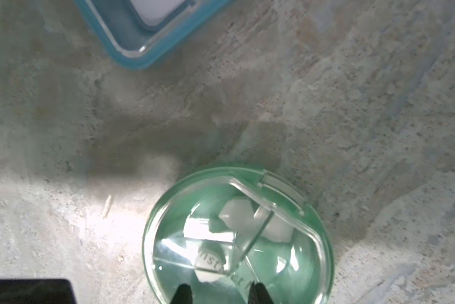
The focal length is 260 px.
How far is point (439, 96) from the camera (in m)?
0.10
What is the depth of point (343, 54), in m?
0.10
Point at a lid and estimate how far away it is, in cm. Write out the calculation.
Pixel: (234, 231)
Edge pixels: (147, 276), (325, 233)
Span in the image = √((325 − 147)² + (276 − 233)²) = 183 px
Actual span ≈ 7.9 cm
Depth = focal length × actual span ÷ span in the image = 260 × 7.9 ÷ 183 = 11.2 cm
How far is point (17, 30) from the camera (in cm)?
11.6
